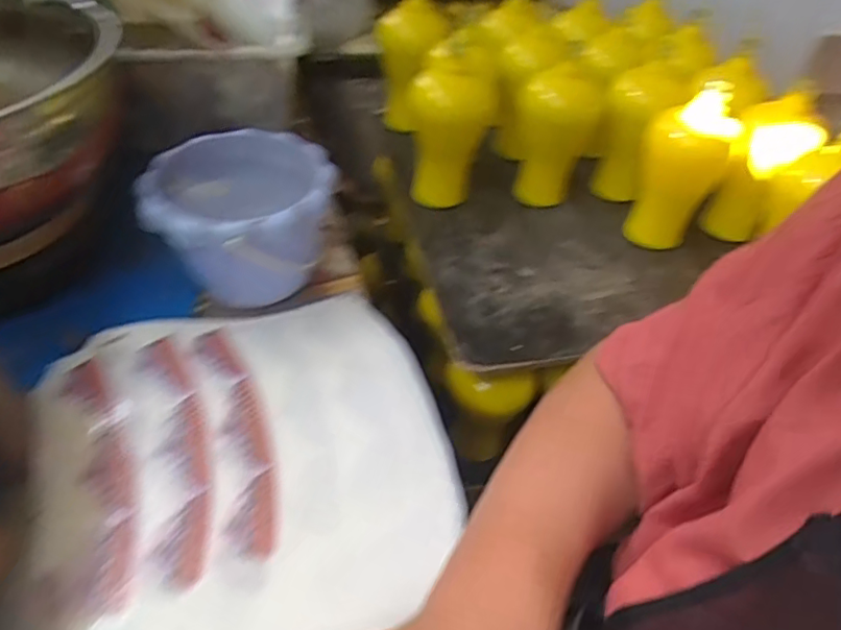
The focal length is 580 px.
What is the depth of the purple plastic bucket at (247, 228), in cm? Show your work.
Edges: (133, 191), (334, 191)
True size ≈ 18.3 cm
Size in the image = 334 - 133 = 201 px
Distance from the camera = focal length × true size / size in the image = 580 × 18.3 / 201 = 52.8 cm
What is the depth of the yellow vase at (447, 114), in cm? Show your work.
Edges: (449, 40), (457, 205)
True size ≈ 23.1 cm
Size in the image = √((457 - 449)² + (205 - 40)²) = 165 px
Distance from the camera = focal length × true size / size in the image = 580 × 23.1 / 165 = 81.2 cm
